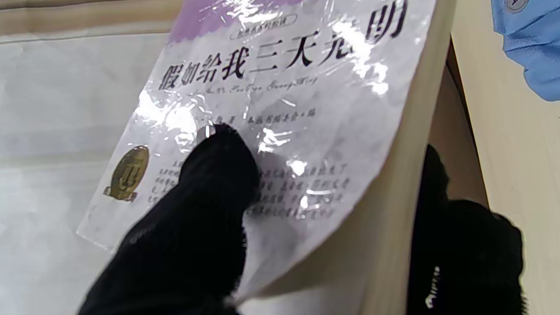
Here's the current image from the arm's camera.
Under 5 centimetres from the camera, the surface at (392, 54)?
Nope
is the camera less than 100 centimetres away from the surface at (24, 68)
Yep
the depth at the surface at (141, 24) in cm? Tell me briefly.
65.5 centimetres.
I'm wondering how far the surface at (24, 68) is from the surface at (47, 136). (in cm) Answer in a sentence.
I get 16.1 centimetres.
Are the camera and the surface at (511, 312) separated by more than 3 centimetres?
Yep
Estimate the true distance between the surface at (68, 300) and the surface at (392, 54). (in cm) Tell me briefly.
roughly 60.6 centimetres
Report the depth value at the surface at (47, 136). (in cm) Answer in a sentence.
That's 60.7 centimetres.
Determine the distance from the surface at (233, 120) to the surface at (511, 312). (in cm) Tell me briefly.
About 10.0 centimetres apart.
